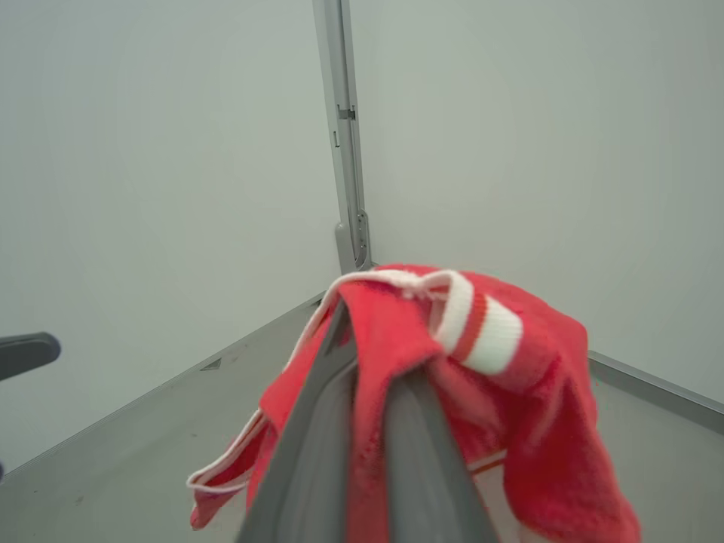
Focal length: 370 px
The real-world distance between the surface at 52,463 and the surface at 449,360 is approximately 0.930 m.
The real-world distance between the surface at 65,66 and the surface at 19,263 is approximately 0.285 m.
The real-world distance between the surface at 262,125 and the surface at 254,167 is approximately 0.081 m.
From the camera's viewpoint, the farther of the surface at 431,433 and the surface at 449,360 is the surface at 449,360.
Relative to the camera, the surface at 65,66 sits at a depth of 0.479 m.
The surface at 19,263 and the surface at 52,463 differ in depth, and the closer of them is the surface at 19,263.
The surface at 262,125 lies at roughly 0.704 m from the camera.
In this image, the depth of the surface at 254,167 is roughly 0.722 m.
